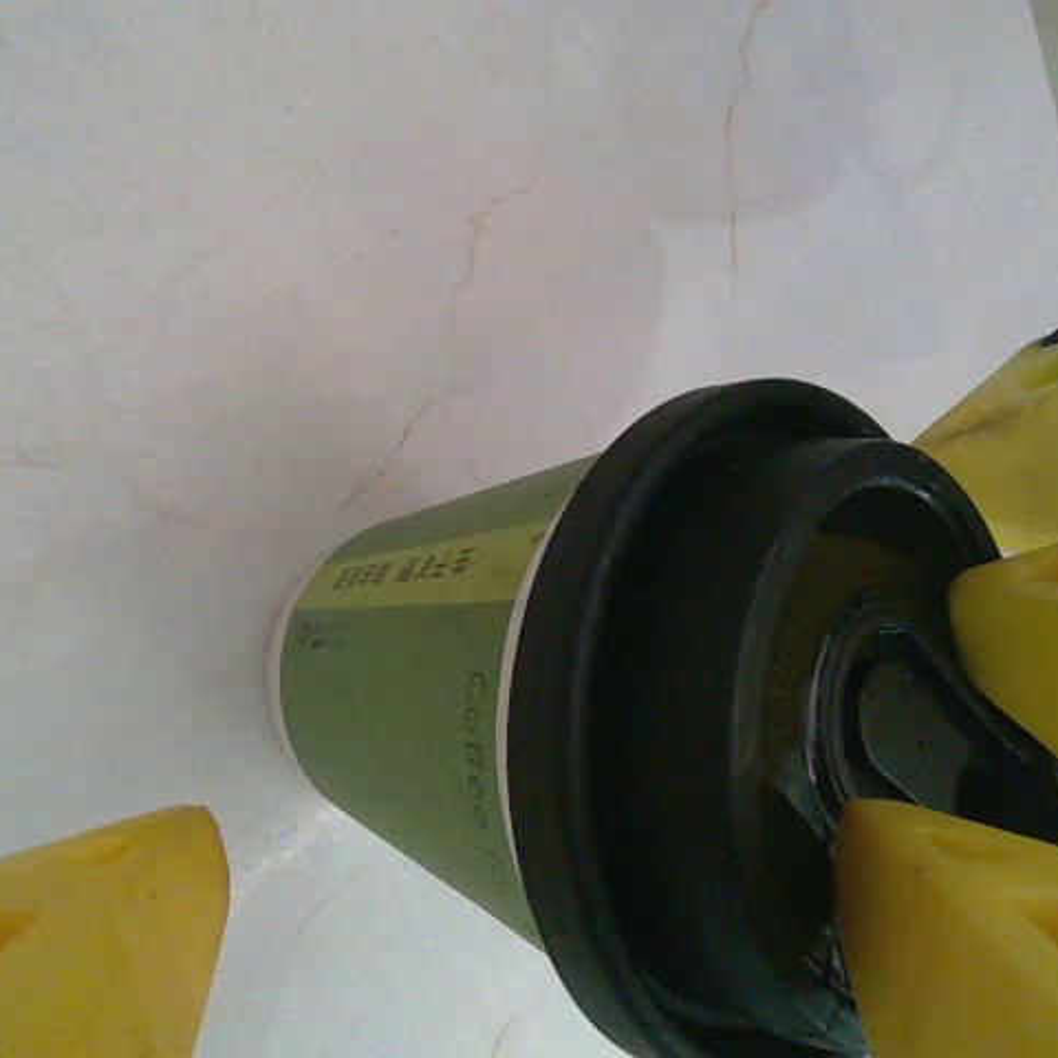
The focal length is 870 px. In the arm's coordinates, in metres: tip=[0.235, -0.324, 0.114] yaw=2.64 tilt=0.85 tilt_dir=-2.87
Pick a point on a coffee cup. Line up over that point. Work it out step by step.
Coffee cup: at (400, 662)
Where the gripper would land: (524, 850)
Error right in the image: about 0.003 m
Error up in the image: about 0.020 m
Image right, in the arm's axes = (cos(yaw), sin(yaw)) = (cos(2.64), sin(2.64)) = (-0.877, 0.481)
Image up, in the arm's axes = (-sin(yaw), cos(yaw)) = (-0.481, -0.877)
Move = error right * image right + error up * image up = 0.003 * (-0.877, 0.481) + 0.020 * (-0.481, -0.877) = (-0.012, -0.016) m
Goal = tip + move = (0.235, -0.324) + (-0.012, -0.016) = (0.223, -0.340) m
Distance to move = sqrt((-0.012)^2 + (-0.016)^2) = 0.02000 m
Already lined up (within 0.02 m)? 0.02000 >= 0.02, so no
